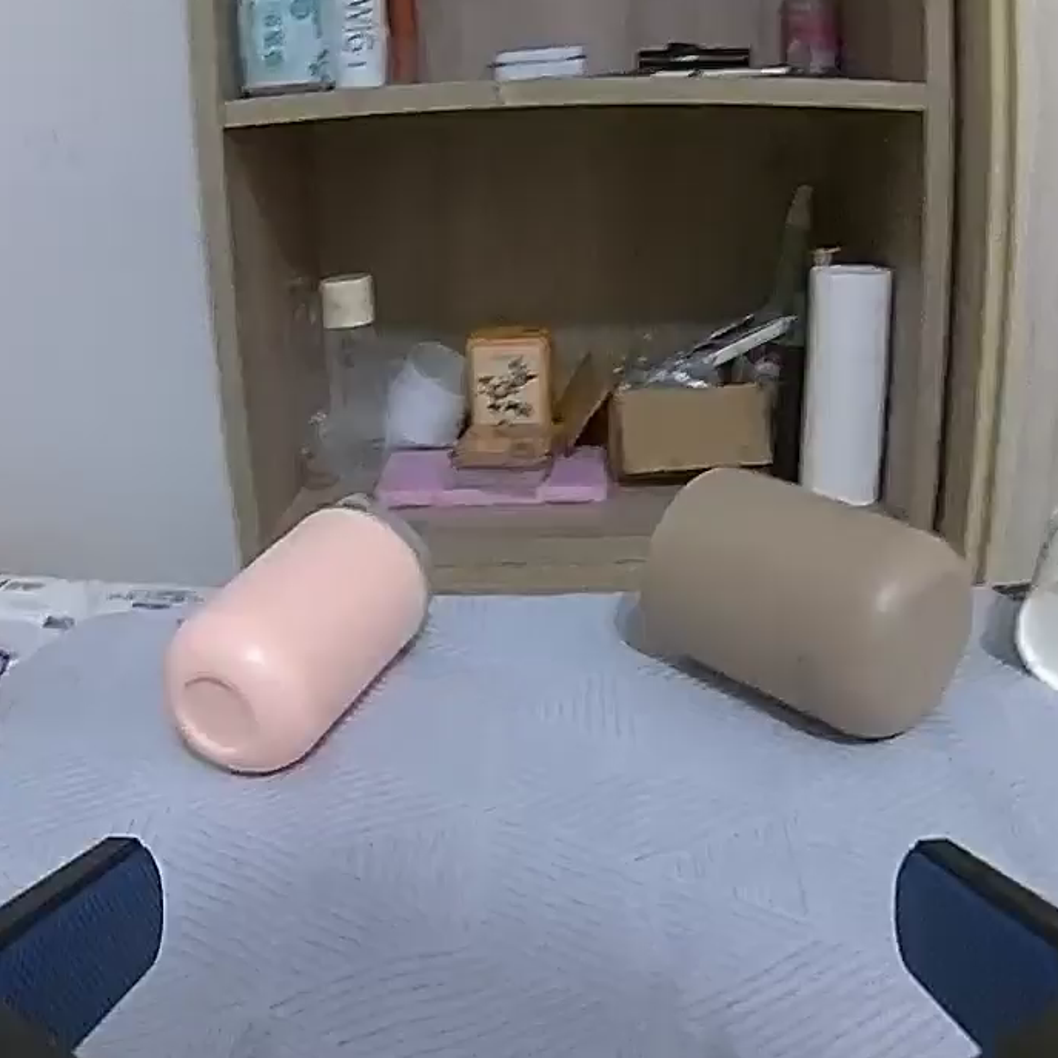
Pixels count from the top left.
### A tray lid slides in from the camera's right side. Which is hidden first: the taupe cup @ (801, 599) or the pink cup @ (293, 646)?
the taupe cup

### To crop the taupe cup @ (801, 599) out of this picture while leaving the pink cup @ (293, 646) in, which edge, right or left, should the crop come from?
right

